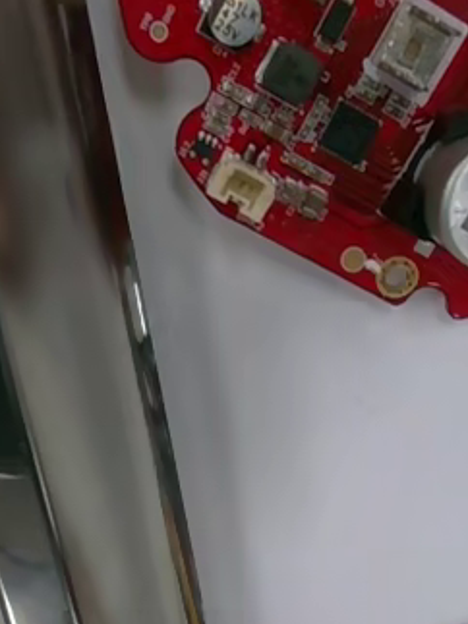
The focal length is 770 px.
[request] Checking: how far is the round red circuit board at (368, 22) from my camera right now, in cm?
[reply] 10.1cm
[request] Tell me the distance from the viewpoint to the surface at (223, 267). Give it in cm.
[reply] 11.9cm
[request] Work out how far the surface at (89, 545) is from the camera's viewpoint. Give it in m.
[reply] 0.107m
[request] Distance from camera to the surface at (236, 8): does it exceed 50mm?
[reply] yes
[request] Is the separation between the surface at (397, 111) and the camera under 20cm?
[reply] yes
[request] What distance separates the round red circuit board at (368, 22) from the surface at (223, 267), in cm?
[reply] 3.9cm
